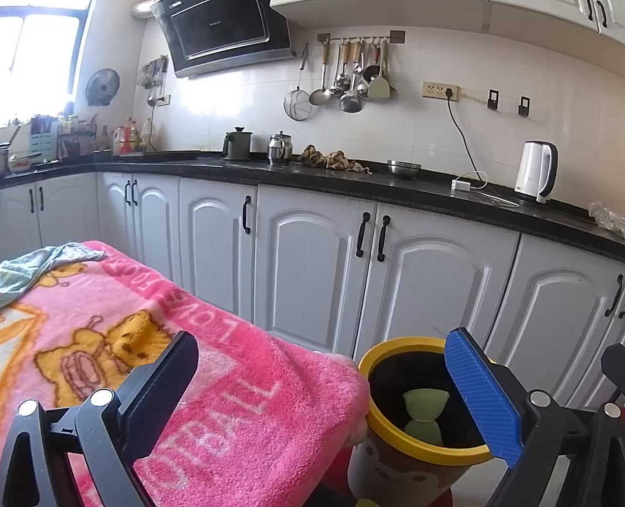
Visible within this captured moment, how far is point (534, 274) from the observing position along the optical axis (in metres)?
0.633

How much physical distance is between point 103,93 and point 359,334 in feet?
7.817

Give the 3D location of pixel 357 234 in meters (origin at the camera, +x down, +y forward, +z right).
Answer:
(-0.053, 0.835, 0.124)

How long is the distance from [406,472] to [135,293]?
0.515 m

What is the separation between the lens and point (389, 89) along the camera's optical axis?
1107mm

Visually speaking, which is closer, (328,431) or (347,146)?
(328,431)

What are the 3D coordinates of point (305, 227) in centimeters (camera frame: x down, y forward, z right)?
(-7.7, 90.4, -2.1)

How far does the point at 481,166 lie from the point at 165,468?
1341 mm

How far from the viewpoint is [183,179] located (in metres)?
1.092

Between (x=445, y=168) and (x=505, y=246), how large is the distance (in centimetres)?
61.4

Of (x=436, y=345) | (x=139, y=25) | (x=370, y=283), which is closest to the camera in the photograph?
(x=436, y=345)

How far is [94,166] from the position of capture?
1.383 meters

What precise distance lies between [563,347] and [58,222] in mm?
2277

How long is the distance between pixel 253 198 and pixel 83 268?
1.895 feet

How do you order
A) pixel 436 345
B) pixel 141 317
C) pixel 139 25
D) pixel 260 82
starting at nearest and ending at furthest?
pixel 141 317, pixel 436 345, pixel 260 82, pixel 139 25

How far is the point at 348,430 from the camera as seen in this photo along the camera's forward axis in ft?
0.911

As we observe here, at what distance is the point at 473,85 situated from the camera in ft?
3.301

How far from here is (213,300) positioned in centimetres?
118.8

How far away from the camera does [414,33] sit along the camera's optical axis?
1042mm

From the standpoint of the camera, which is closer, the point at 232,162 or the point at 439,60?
the point at 439,60

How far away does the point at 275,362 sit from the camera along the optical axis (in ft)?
1.116

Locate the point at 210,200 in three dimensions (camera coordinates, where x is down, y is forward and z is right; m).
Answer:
(-0.193, 1.050, -0.371)

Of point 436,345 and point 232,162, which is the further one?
point 232,162
